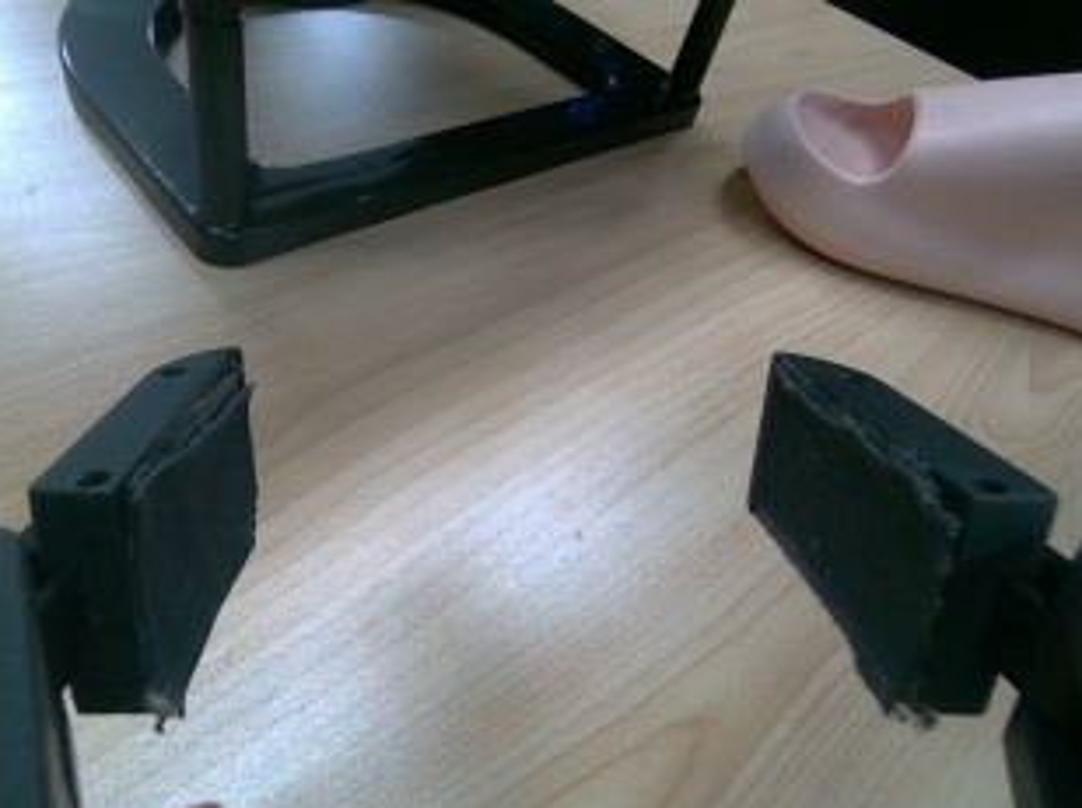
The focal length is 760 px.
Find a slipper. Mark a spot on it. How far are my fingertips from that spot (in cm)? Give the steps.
Where the fingertips would meet: pixel (489, 387), depth ≈ 10.8 cm
Slipper: pixel (1010, 194), depth ≈ 28.6 cm
Forward = object depth - fingertip depth = 28.6 - 10.8 = 17.8 cm
Right of the fingertips ≈ 20.6 cm
Down from the fingertips ≈ -8.1 cm
Straight-line distance = √(forward² + right² + down²) = √(17.8² + 20.6² + (-8.1)²) = 28.4 cm
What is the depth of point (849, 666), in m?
0.194
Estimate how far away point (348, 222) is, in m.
0.274
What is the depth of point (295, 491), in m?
0.201
